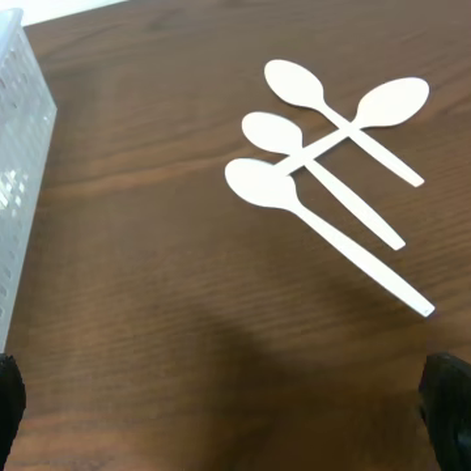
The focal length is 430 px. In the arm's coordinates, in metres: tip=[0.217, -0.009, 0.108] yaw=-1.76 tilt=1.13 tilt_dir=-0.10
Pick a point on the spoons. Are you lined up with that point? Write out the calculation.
Spoons: at (259, 185)
Where the gripper would land if it went straight down: below the picture
Offset right in the picture ≈ 0.011 m
Offset up in the picture ≈ 0.184 m
Picture right, in the arm's axes = (cos(yaw), sin(yaw)) = (cos(-1.76), sin(-1.76)) = (-0.188, -0.982)
Picture up, in the arm's axes = (-sin(yaw), cos(yaw)) = (0.982, -0.188)
Move = offset right × picture right + offset up × picture up = 0.011 × (-0.188, -0.982) + 0.184 × (0.982, -0.188) = (0.179, -0.045) m
Target = tip + move = (0.217, -0.009) + (0.179, -0.045) = (0.396, -0.054) m
Length of the move = √(0.179² + (-0.045)²) = 0.185 m
Lined up (within 0.02 m)? 0.185 ≥ 0.02, so no
